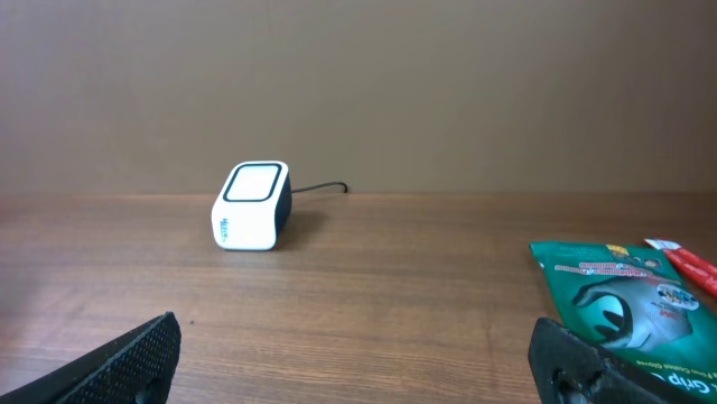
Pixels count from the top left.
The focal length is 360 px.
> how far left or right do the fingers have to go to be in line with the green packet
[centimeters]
24.7 centimetres to the right
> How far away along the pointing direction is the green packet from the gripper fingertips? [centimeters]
~19.2 centimetres
